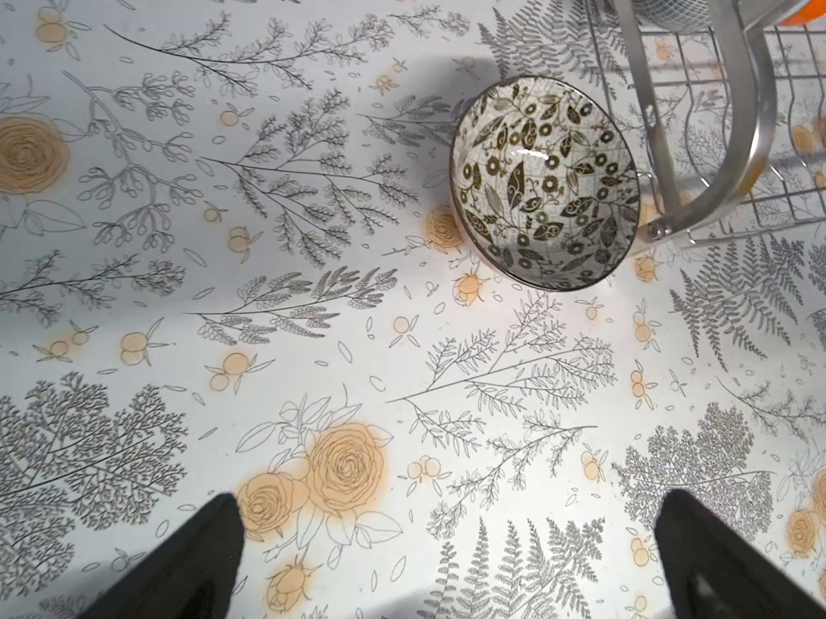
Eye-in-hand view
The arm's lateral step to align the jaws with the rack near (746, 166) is 5.1 inches right.
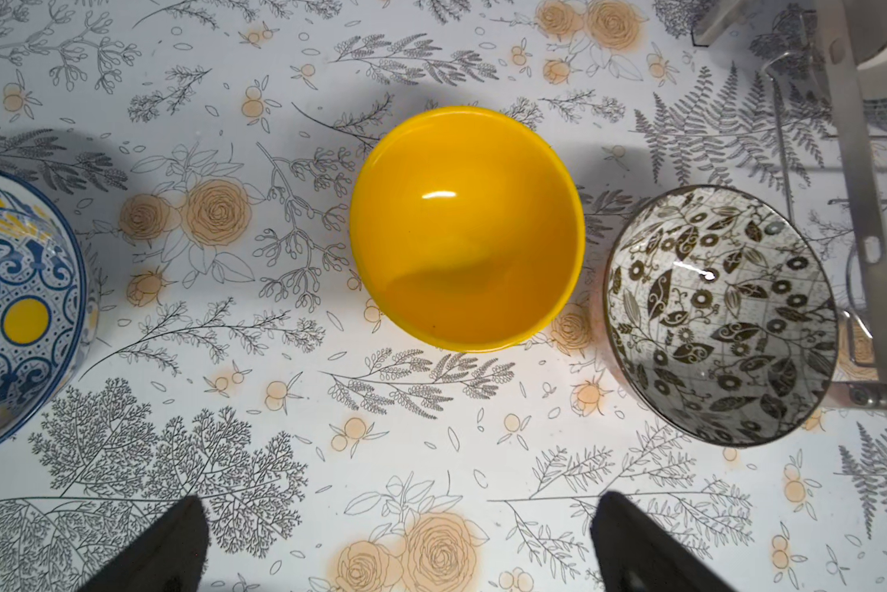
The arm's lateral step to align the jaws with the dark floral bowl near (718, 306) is 7.4 inches right.
